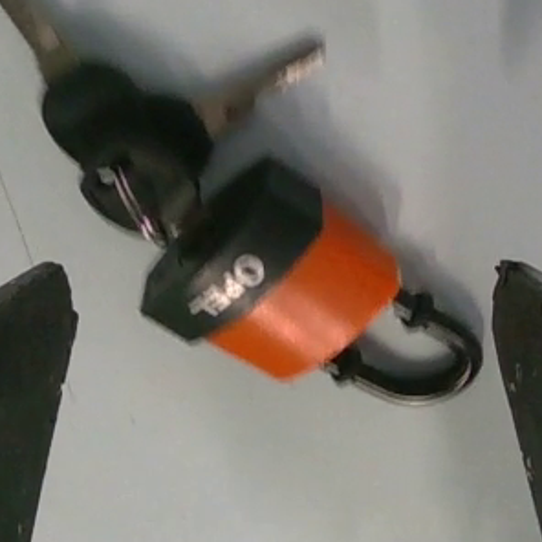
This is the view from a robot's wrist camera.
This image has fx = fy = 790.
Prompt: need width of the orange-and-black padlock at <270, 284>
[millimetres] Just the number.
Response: 41

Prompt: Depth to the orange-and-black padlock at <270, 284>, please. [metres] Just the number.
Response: 0.167

